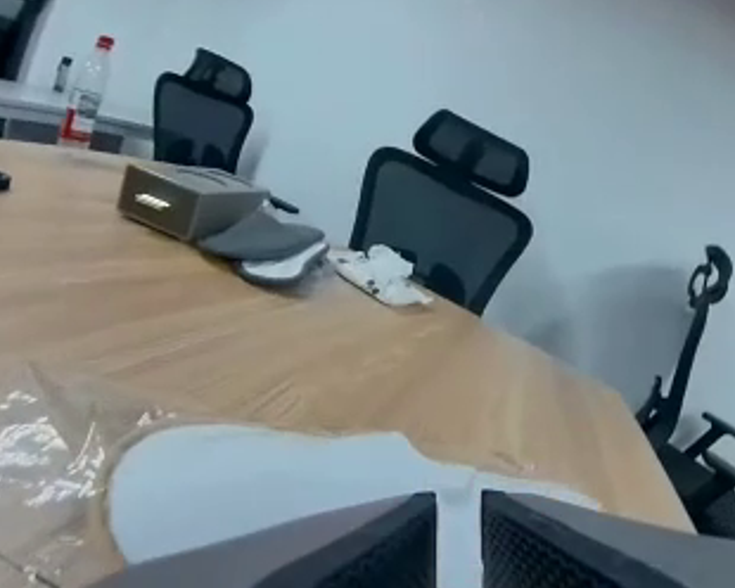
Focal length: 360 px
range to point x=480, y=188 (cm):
103.7
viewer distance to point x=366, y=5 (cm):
156.8
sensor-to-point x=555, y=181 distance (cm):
127.6
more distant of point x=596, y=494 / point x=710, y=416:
point x=710, y=416
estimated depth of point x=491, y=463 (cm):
25.7
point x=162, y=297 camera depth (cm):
32.3
